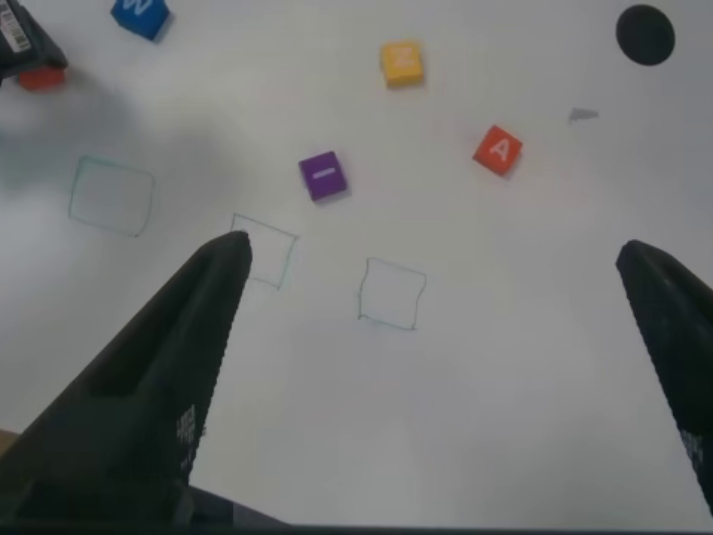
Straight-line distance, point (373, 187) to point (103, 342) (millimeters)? Approx. 239 millimeters.
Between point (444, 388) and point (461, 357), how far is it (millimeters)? Approx. 29 millimeters.
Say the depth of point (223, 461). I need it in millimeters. Approx. 372 millimeters.
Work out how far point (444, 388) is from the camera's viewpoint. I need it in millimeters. Approx. 386 millimeters.
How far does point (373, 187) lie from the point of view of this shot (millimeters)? Approx. 398 millimeters.
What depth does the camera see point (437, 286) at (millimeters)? Approx. 393 millimeters.
